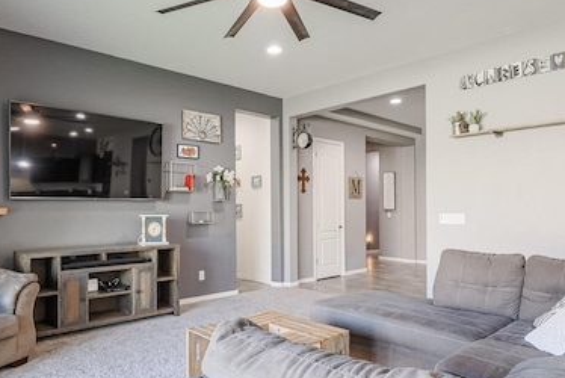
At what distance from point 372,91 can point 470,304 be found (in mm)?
3041

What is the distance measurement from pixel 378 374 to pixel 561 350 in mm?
1756

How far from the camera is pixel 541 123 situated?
3935 millimetres

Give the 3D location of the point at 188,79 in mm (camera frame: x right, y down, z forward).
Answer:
(-1182, -1344, 5150)

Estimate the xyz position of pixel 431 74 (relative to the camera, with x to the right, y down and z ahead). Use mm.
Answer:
(1602, -1235, 4738)

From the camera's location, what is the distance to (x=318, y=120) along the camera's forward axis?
6.87m

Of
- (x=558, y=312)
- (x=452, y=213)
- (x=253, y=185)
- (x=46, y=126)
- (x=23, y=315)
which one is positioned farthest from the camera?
(x=253, y=185)

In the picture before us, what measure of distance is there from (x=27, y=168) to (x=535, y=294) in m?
4.19

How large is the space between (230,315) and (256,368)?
3642 mm

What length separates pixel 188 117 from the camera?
511cm

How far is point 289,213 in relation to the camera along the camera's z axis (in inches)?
245

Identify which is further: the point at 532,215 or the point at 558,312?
the point at 532,215

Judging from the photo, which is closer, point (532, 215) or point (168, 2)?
point (168, 2)

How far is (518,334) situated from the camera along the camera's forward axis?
2443mm

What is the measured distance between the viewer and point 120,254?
433 centimetres

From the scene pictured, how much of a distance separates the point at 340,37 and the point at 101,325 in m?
3.57

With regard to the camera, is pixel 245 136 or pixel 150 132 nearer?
pixel 150 132

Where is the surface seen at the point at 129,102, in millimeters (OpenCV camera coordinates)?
(-1725, -964, 4606)

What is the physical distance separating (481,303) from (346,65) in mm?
3062

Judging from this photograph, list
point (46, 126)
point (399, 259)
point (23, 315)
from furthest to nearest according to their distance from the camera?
point (399, 259)
point (46, 126)
point (23, 315)

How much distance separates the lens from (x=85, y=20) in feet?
11.8

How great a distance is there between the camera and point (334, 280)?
6.77m

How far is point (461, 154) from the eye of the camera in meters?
4.49
